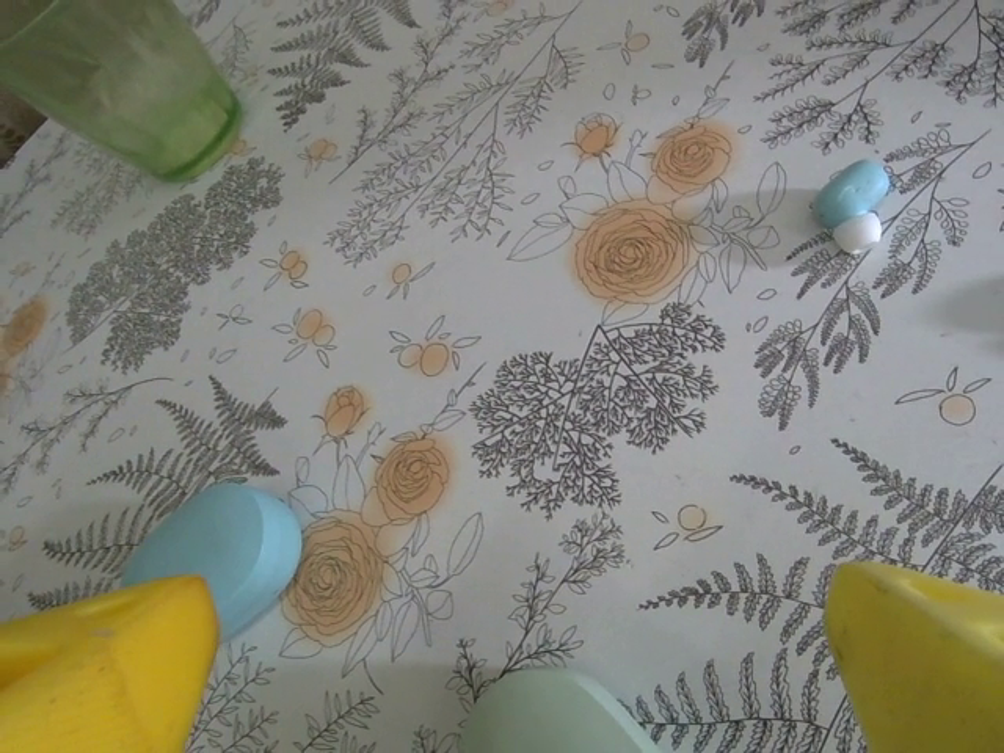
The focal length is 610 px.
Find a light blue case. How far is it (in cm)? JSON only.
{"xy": [220, 548], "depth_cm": 18.7}
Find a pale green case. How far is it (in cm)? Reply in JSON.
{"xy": [542, 712], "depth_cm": 14.3}
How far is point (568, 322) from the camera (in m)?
0.21
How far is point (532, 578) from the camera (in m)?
0.18
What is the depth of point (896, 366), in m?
0.17
